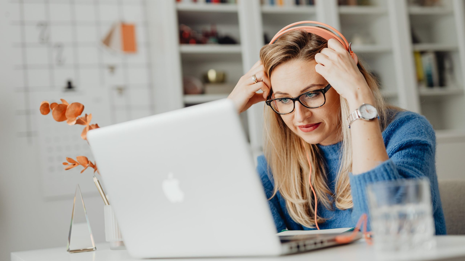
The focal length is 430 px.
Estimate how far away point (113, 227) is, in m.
1.018
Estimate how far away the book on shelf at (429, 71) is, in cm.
300.0
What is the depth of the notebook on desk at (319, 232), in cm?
93.8
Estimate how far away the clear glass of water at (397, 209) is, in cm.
58.1
